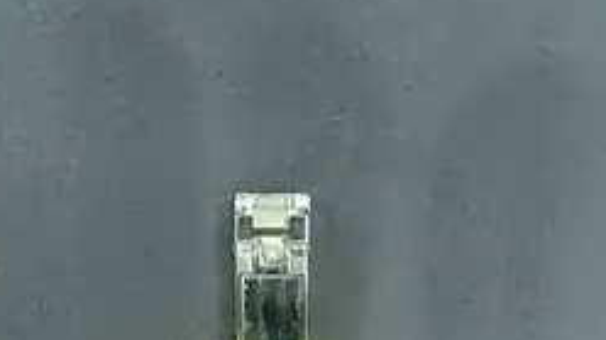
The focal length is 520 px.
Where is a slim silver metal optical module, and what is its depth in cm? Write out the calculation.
Pixel: (274, 302)
Edge pixels: (235, 322), (306, 322)
Size in pixels = 306 - 235 = 71 px
Real size ≈ 1.5 cm
Distance from the camera = focal length * real size / size in pixels = 520 * 1.5 / 71 = 11.0 cm
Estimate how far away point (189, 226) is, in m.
0.107
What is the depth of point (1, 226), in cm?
10.9
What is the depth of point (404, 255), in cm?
10.5
